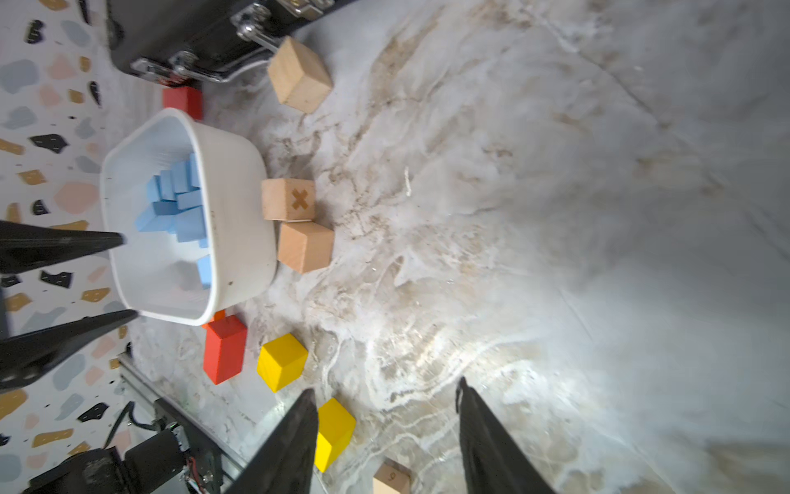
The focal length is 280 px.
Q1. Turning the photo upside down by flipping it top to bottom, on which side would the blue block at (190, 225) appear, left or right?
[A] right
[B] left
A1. B

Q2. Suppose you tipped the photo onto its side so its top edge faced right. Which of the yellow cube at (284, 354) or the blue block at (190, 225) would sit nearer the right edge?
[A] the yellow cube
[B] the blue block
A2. B

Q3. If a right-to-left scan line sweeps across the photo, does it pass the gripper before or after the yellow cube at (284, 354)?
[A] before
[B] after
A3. A

